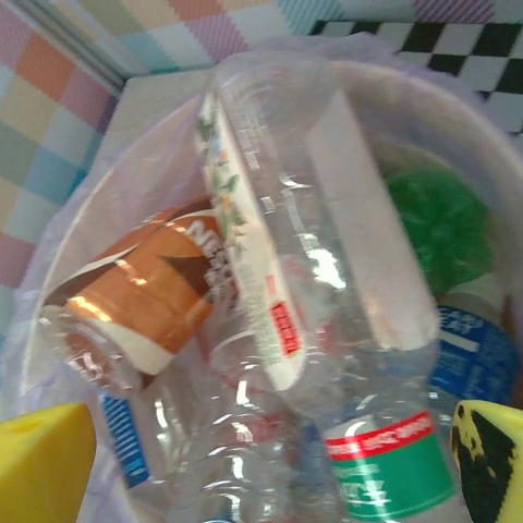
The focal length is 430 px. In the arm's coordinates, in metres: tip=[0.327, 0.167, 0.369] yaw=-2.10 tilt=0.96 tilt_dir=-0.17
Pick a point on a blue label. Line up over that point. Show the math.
Blue label: at (477, 367)
Going straight down, the gripper lands at: (351, 431)
Error right in the image ≈ 0.039 m
Error up in the image ≈ 0.029 m
Image right, in the arm's axes = (cos(yaw), sin(yaw)) = (cos(-2.10), sin(-2.10)) = (-0.505, -0.863)
Image up, in the arm's axes = (-sin(yaw), cos(yaw)) = (0.863, -0.505)
Move = error right × image right + error up × image up = 0.039 × (-0.505, -0.863) + 0.029 × (0.863, -0.505) = (0.005, -0.048) m
New position = tip + move = (0.327, 0.167) + (0.005, -0.048) = (0.332, 0.119) m
Length of the move = √(0.005² + (-0.048)²) = 0.048 m
Lined up already (within 0.02 m)? 0.048 ≥ 0.02, so no
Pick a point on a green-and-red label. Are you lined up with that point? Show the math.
Green-and-red label: at (392, 473)
Going straight down, the gripper lands at: (351, 431)
Error right in the image ≈ 0.010 m
Error up in the image ≈ -0.013 m
Image right, in the arm's axes = (cos(yaw), sin(yaw)) = (cos(-2.10), sin(-2.10)) = (-0.505, -0.863)
Image up, in the arm's axes = (-sin(yaw), cos(yaw)) = (0.863, -0.505)
Move = error right × image right + error up × image up = 0.010 × (-0.505, -0.863) + (-0.013) × (0.863, -0.505) = (-0.016, -0.002) m
New position = tip + move = (0.327, 0.167) + (-0.016, -0.002) = (0.311, 0.165) m
Length of the move = √((-0.016)² + (-0.002)²) = 0.016 m
Lined up (within 0.02 m)? 0.016 < 0.02, so yes
